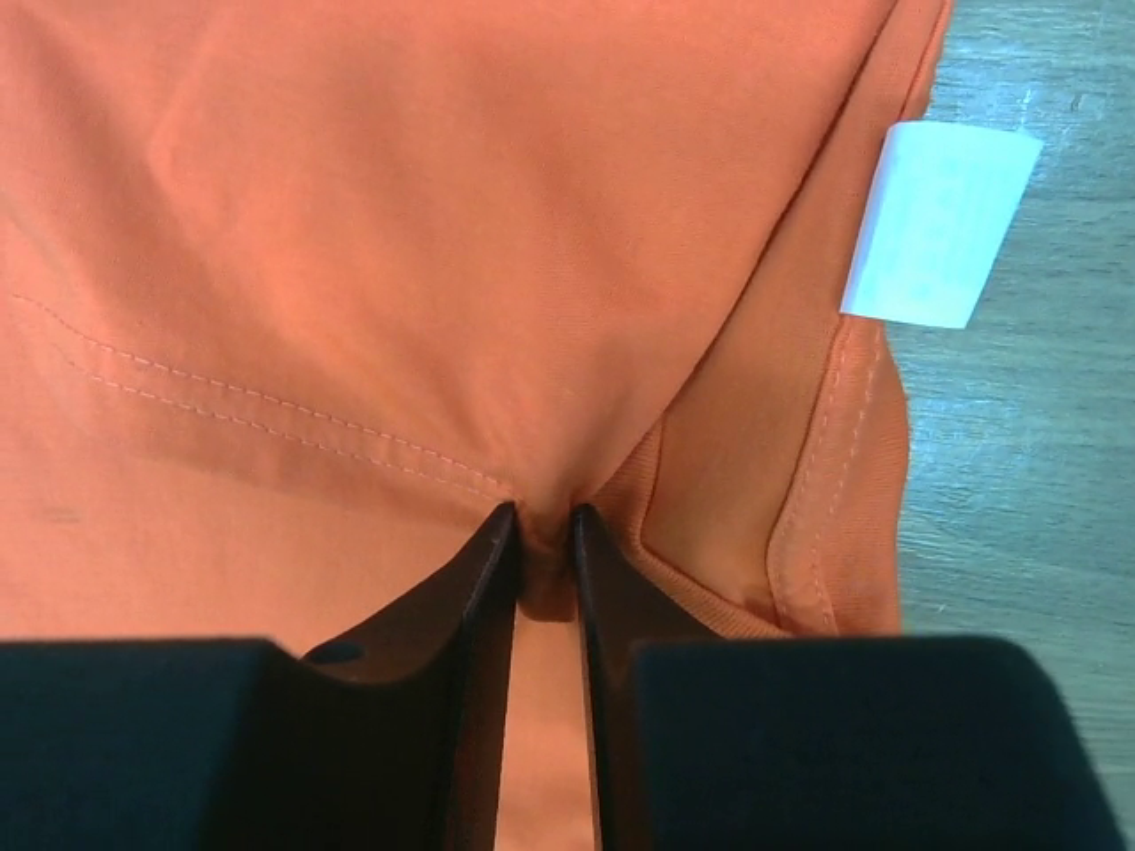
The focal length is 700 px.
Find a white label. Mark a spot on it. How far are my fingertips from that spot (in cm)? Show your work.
Where the fingertips would meet: pixel (543, 521), depth ≈ 14.9 cm
White label: pixel (947, 187), depth ≈ 11.0 cm
Forward = object depth - fingertip depth = 11.0 - 14.9 = -3.9 cm
Right of the fingertips ≈ 6.6 cm
Down from the fingertips ≈ -5.8 cm
Distance = √(forward² + right² + down²) = √((-3.9)² + 6.6² + (-5.8)²) = 9.6 cm
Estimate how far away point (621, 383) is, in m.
0.135
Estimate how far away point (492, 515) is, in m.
0.139
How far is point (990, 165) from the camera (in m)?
0.108
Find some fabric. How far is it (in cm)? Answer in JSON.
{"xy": [364, 273], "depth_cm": 13.8}
